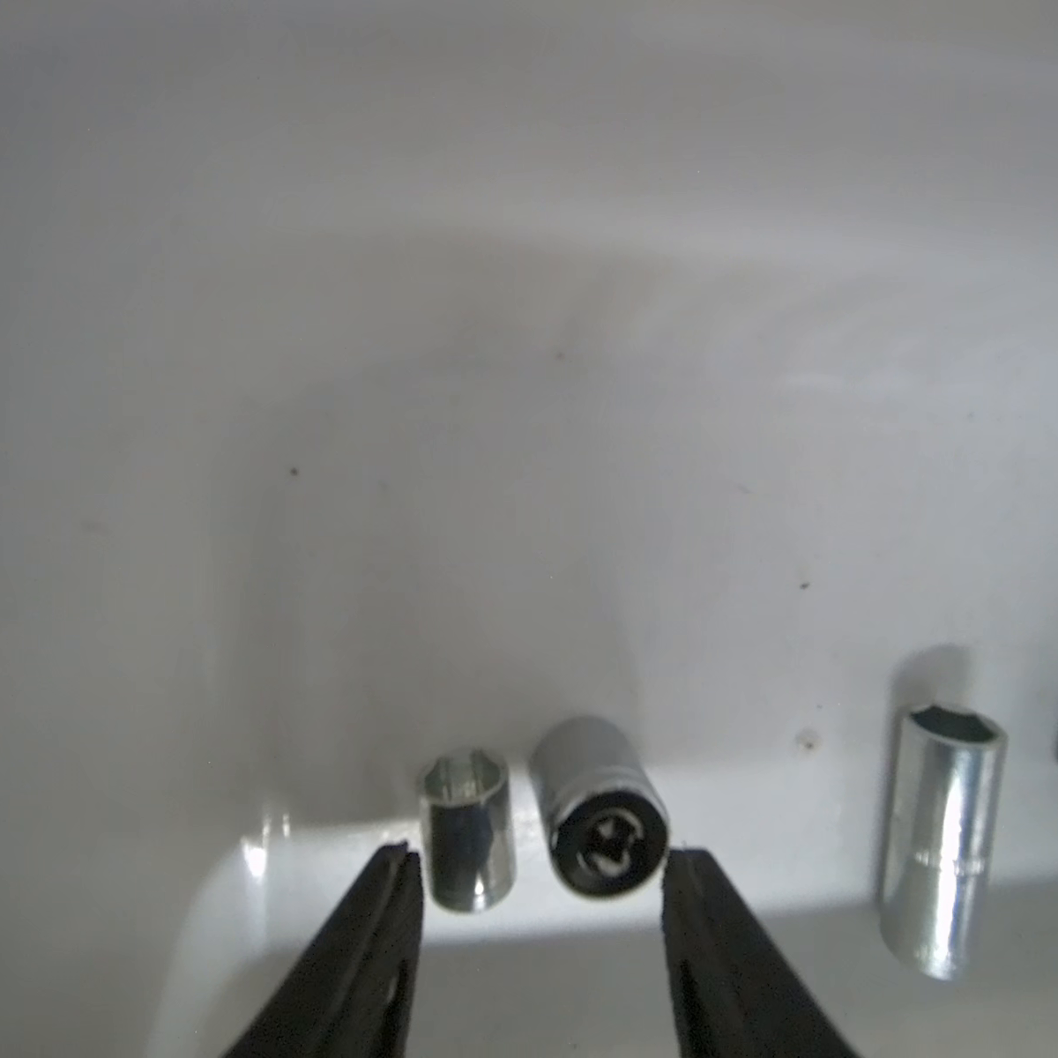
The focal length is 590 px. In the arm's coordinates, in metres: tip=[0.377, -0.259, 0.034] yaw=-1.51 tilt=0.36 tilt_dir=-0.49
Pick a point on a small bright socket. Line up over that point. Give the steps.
Small bright socket: pixel (471, 830)
Where the gripper would land: (532, 849)
Offset right in the picture ~ -0.011 m
Offset up in the picture ~ 0.008 m
Picture right, in the arm's axes = (cos(yaw), sin(yaw)) = (cos(-1.51), sin(-1.51)) = (0.061, -0.998)
Picture up, in the arm's axes = (-sin(yaw), cos(yaw)) = (0.998, 0.061)
Move = offset right * picture right + offset up * picture up = -0.011 * (0.061, -0.998) + 0.008 * (0.998, 0.061) = (0.007, 0.011) m
New position = tip + move = (0.377, -0.259) + (0.007, 0.011) = (0.384, -0.248) m
Distance to move = sqrt(0.007**2 + 0.011**2) = 0.013 m
Lined up to begin with (within 0.02 m)? 0.013 < 0.02, so yes
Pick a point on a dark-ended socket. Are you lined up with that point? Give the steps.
Dark-ended socket: pixel (606, 830)
Where the gripper would land: (532, 849)
Offset right in the picture ~ 0.010 m
Offset up in the picture ~ 0.008 m
Picture right, in the arm's axes = (cos(yaw), sin(yaw)) = (cos(-1.51), sin(-1.51)) = (0.061, -0.998)
Picture up, in the arm's axes = (-sin(yaw), cos(yaw)) = (0.998, 0.061)
Move = offset right * picture right + offset up * picture up = 0.010 * (0.061, -0.998) + 0.008 * (0.998, 0.061) = (0.009, -0.009) m
New position = tip + move = (0.377, -0.259) + (0.009, -0.009) = (0.386, -0.268) m
Distance to move = sqrt(0.009**2 + (-0.009)**2) = 0.013 m
Lined up (within 0.02 m)? 0.013 < 0.02, so yes
